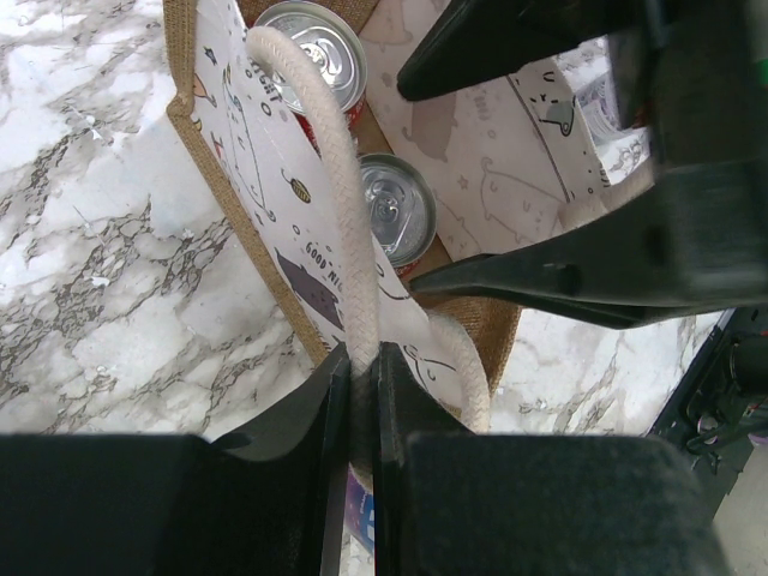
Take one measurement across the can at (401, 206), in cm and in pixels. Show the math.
True size ≈ 5.4 cm
Edges: (391, 155), (414, 267)
Apparent size = √((414 - 391)² + (267 - 155)²) = 114 px
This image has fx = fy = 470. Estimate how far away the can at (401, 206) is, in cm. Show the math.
Distance = focal length · true size / apparent size = 470 · 5.4 / 114 = 22.3 cm
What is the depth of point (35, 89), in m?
0.263
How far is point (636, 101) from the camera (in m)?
0.138
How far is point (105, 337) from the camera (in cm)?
26.8
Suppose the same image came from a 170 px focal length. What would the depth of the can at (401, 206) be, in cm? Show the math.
Distance = focal length · true size / apparent size = 170 · 5.4 / 114 = 8.1 cm
